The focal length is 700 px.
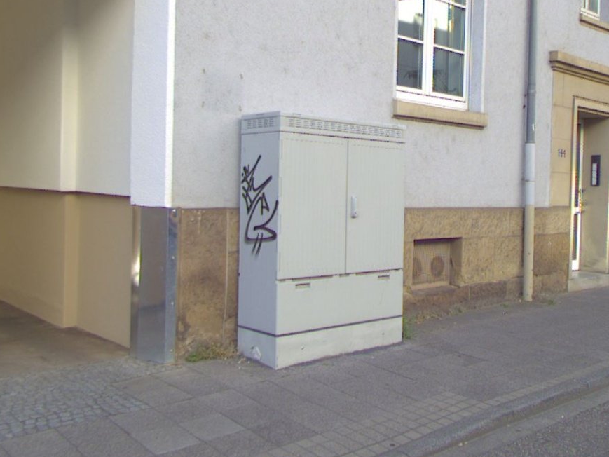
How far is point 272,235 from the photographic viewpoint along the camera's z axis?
17.3 feet

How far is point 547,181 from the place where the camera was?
8.56m

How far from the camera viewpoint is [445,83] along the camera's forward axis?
308 inches

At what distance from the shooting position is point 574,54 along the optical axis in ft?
28.2

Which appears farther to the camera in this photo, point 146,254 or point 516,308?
point 516,308

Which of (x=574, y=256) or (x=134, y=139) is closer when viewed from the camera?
(x=134, y=139)

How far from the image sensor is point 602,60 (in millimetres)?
9095

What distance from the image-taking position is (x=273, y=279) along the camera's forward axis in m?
5.23

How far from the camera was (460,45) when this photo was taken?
7570mm

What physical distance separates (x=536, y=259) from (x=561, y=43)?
2.67 m

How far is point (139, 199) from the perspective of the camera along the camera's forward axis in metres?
5.34

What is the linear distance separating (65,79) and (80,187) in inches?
36.8

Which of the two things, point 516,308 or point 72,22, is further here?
point 516,308

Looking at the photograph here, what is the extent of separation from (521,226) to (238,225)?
407cm

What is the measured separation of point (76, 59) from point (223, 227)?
2196mm

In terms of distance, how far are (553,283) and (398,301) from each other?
9.80 feet

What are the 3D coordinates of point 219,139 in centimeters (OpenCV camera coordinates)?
(-65, -67, 541)

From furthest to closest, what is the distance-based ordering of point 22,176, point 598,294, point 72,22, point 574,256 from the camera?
point 574,256
point 598,294
point 22,176
point 72,22

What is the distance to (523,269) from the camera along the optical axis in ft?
27.0

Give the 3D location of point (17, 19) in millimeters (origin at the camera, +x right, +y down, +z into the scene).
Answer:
(-2869, -2021, 7041)

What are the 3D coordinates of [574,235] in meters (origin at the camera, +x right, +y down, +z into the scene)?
(3.58, 0.09, 9.05)

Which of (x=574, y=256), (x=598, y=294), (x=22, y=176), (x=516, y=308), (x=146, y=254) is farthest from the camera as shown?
(x=574, y=256)

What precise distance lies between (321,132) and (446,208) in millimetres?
2385
